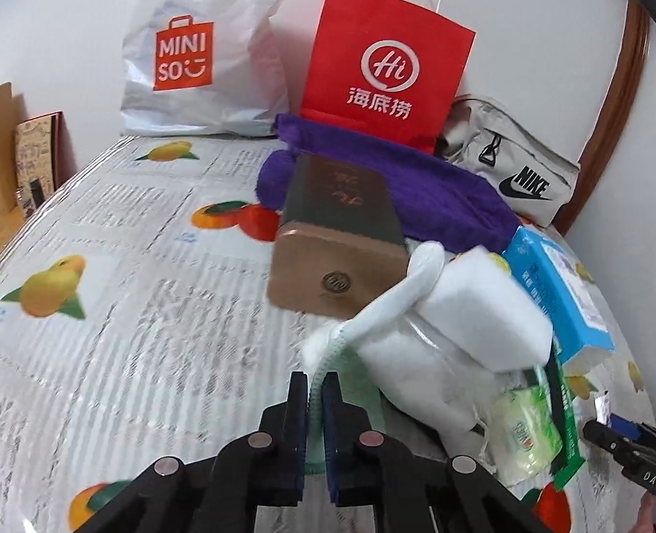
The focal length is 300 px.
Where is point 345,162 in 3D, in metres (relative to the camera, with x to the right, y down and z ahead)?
(0.016, -0.090, 0.246)

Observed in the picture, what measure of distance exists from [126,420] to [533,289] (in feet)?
1.15

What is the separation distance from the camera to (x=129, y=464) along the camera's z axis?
9.7 centimetres

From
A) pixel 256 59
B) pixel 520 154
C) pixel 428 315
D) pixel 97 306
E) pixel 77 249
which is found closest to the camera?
pixel 428 315

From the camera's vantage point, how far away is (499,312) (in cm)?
10.3

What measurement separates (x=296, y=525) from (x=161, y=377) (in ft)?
0.35

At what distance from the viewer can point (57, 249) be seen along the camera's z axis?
17.6 cm

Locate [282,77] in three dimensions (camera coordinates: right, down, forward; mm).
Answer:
(-62, -286, 380)

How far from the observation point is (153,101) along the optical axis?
318 millimetres

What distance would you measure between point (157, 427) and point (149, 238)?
153mm

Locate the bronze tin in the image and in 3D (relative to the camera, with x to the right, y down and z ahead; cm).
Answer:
(337, 259), at (0.5, -0.4, 16.9)

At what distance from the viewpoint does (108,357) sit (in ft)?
0.44

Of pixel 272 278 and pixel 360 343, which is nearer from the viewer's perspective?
pixel 360 343

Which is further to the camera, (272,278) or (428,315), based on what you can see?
(272,278)

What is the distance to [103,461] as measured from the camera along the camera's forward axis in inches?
3.62

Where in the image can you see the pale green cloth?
(317,405)

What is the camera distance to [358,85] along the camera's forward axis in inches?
15.46

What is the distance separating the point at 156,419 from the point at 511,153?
599 millimetres

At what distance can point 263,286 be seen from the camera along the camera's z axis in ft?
0.68
